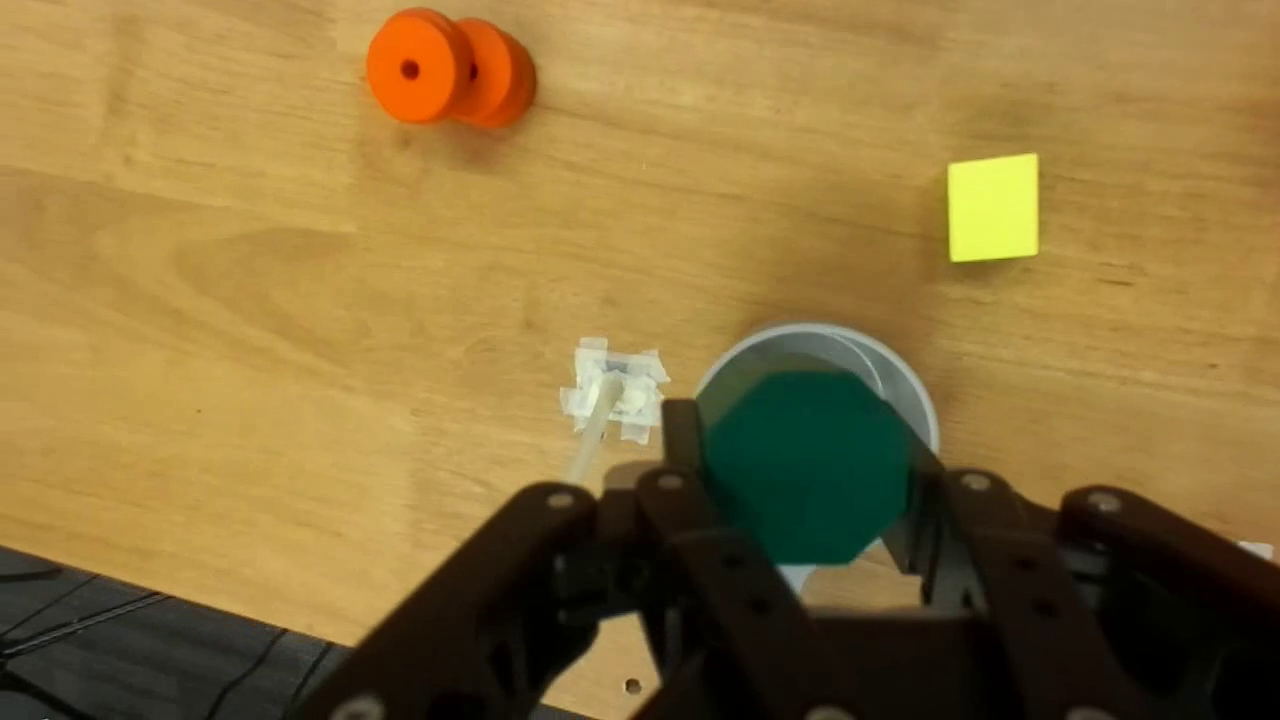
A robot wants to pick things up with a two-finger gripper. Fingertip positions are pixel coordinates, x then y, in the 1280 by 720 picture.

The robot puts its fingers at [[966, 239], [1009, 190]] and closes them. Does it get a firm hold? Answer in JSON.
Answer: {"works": false, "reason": "too_narrow"}

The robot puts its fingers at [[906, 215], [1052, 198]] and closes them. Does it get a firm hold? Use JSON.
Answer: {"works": true}

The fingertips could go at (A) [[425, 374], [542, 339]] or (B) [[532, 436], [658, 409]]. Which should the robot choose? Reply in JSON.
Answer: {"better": "B", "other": "misses"}

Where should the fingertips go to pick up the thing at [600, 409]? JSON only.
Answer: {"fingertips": [[561, 427], [627, 415]]}

